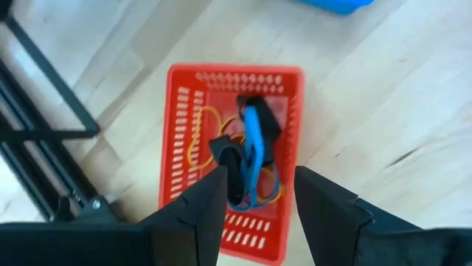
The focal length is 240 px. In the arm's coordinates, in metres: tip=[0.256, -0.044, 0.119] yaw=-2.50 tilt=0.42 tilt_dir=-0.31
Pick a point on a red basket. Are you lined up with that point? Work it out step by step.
Red basket: at (203, 85)
Going straight down, the gripper lands at: (282, 154)
Gap right in the picture ≈ -0.074 m
Gap up in the picture ≈ 0.066 m
Picture right, in the arm's axes = (cos(yaw), sin(yaw)) = (cos(-2.50), sin(-2.50)) = (-0.801, -0.598)
Picture up, in the arm's axes = (-sin(yaw), cos(yaw)) = (0.598, -0.801)
Move = gap right × picture right + gap up × picture up = -0.074 × (-0.801, -0.598) + 0.066 × (0.598, -0.801) = (0.099, -0.009) m
Target = tip + move = (0.256, -0.044) + (0.099, -0.009) = (0.355, -0.053) m
Distance to move = √(0.099² + (-0.009)²) = 0.099 m
Lined up (within 0.02 m)? 0.099 ≥ 0.02, so no
